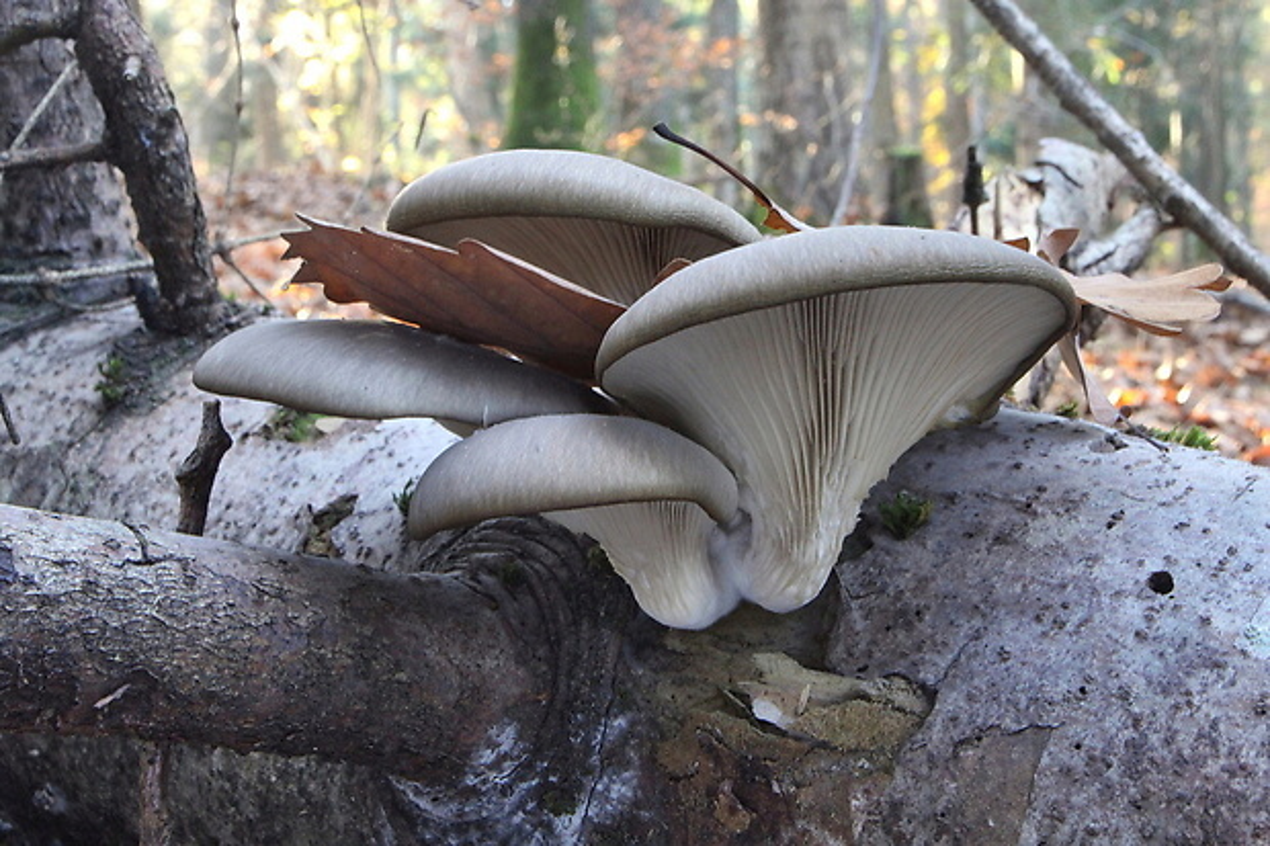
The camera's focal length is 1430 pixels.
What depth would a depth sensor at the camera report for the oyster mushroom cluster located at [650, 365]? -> About 29.2 centimeters.
